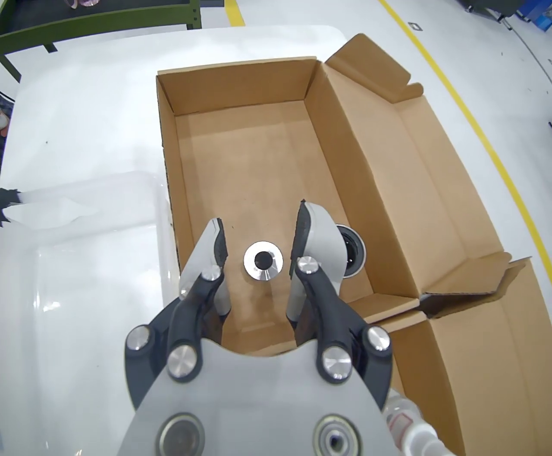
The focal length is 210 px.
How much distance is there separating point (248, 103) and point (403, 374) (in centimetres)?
41.2

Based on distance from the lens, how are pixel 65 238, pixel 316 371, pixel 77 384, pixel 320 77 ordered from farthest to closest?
pixel 320 77
pixel 65 238
pixel 77 384
pixel 316 371

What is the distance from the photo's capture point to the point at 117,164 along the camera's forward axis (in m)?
0.274

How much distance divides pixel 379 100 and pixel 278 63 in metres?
0.188

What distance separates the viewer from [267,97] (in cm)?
30.7

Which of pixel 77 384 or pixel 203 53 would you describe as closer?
pixel 77 384

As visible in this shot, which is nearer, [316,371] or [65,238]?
[316,371]

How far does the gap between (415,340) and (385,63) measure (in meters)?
0.371

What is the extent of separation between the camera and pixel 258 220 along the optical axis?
266 mm

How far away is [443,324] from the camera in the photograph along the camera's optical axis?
19.0 centimetres

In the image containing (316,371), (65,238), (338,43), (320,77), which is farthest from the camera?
(338,43)

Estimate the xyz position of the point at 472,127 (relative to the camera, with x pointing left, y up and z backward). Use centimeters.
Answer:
(-140.2, 63.2, -127.7)

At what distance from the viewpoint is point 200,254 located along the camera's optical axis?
0.101 metres

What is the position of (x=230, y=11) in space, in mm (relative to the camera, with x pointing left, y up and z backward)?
(257, 1463, -1349)

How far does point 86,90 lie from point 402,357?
0.573m

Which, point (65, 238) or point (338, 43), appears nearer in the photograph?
point (65, 238)

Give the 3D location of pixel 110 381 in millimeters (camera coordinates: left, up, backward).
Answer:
(166, -171, -205)

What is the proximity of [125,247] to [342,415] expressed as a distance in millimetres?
274

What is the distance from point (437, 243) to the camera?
0.787ft

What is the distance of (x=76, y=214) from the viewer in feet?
0.644

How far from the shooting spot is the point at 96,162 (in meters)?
0.272

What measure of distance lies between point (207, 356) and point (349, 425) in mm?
41

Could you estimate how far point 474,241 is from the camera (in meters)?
0.301
